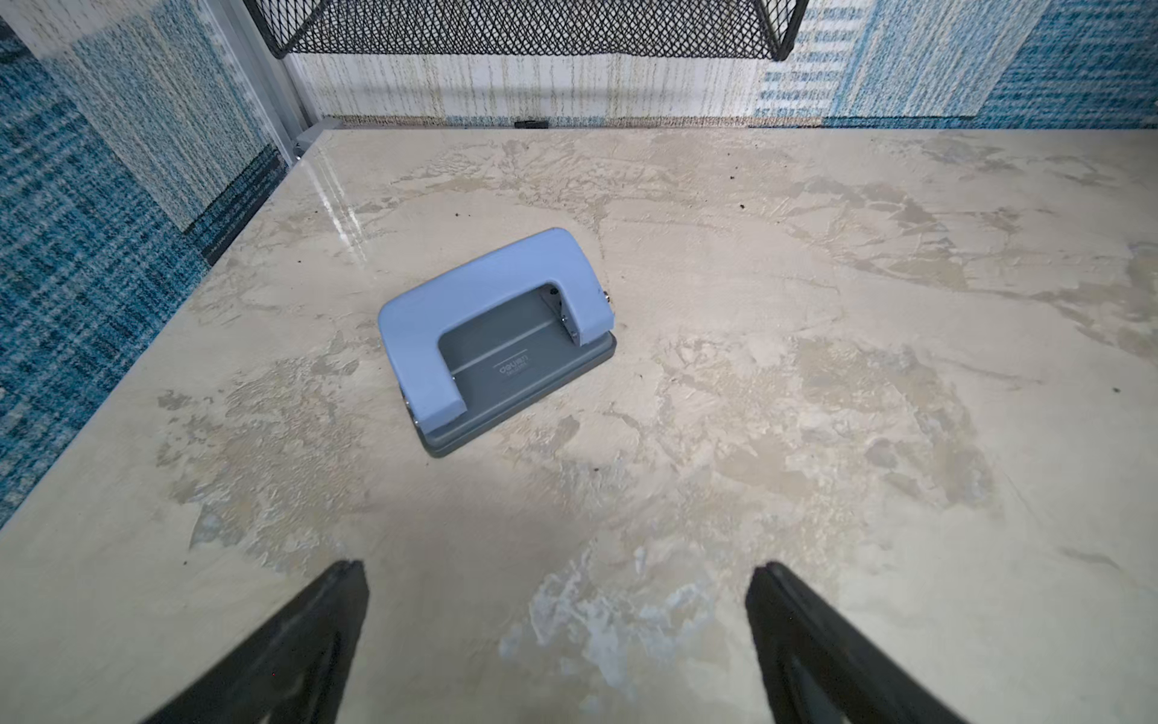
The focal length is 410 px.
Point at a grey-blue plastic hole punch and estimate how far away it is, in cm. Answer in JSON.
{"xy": [500, 330], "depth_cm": 20.3}
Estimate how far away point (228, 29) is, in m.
0.34
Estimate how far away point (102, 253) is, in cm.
25.9
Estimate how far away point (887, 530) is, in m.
0.16
